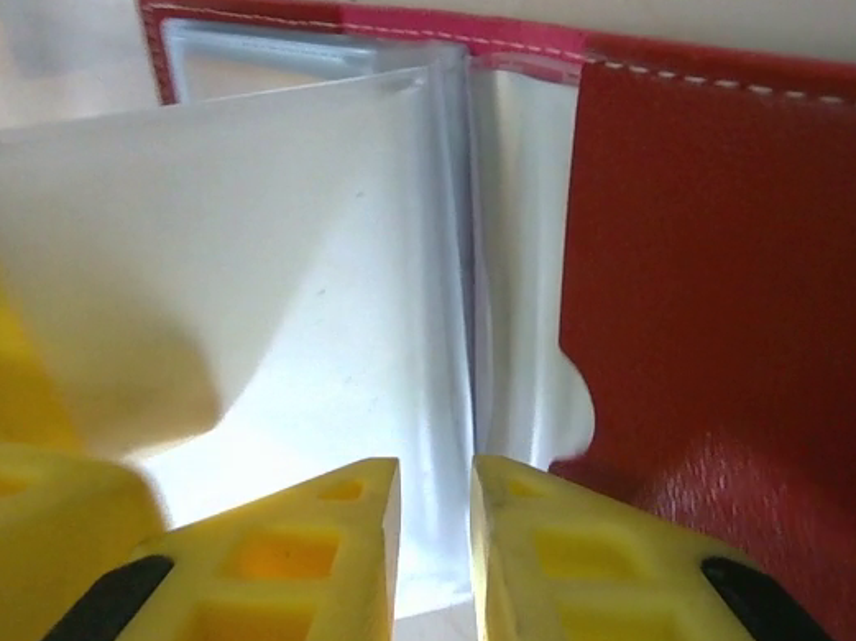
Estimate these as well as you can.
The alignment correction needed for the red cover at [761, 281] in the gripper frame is 3.3 cm right and 4.0 cm up.
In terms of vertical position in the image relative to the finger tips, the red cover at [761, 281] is further up.
